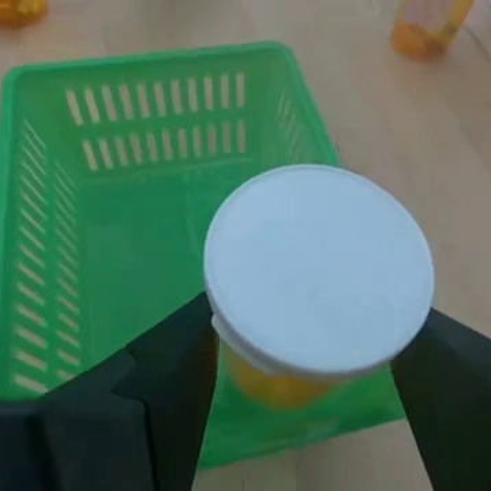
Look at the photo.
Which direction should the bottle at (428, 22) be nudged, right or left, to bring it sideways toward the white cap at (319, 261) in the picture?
Left

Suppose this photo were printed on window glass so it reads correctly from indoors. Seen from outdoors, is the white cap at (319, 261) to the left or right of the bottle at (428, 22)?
Right

